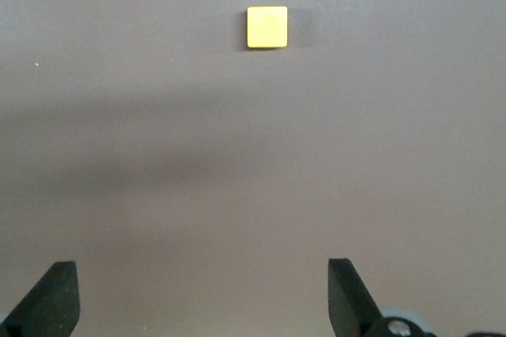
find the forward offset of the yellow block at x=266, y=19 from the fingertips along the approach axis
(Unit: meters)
about 0.416 meters
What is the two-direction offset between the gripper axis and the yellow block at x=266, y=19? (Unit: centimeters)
6.1 centimeters right, 13.4 centimeters up
